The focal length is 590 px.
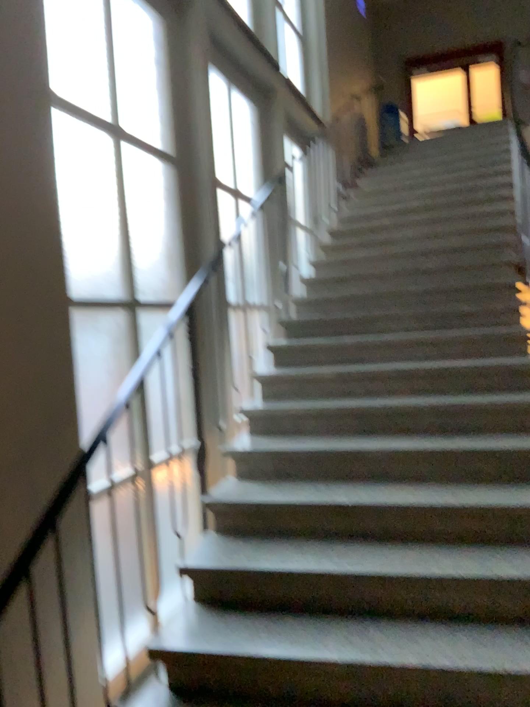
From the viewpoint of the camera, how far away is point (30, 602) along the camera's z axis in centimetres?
185

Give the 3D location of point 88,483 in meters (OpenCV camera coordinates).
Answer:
(-0.61, 0.48, 2.07)

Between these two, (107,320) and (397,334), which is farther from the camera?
(397,334)

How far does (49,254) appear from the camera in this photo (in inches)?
82.9

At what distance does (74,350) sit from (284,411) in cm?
120

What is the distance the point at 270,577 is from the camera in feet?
7.46

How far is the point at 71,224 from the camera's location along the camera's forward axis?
271 cm

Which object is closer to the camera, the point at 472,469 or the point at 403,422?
the point at 472,469

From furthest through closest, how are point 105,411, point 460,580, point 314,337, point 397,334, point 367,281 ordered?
point 367,281
point 314,337
point 397,334
point 105,411
point 460,580

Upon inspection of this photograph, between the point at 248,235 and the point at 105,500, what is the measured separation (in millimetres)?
2400

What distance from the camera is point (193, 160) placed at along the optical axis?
369 cm

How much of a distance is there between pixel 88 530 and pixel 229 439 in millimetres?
1723

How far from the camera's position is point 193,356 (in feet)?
12.2

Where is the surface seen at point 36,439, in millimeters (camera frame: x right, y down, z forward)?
(-774, 317, 2014)

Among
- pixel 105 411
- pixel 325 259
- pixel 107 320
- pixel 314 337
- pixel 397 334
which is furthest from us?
pixel 325 259

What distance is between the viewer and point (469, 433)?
2.77 m

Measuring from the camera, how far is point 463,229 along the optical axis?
4699 millimetres

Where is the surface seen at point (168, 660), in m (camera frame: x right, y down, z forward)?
(-0.33, 1.08, 2.04)

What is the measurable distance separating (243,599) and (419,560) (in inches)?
27.2

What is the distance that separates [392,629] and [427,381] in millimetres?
1504

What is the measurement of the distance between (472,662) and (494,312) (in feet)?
7.50

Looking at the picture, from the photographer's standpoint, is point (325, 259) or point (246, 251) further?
point (325, 259)

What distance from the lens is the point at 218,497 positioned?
264 cm
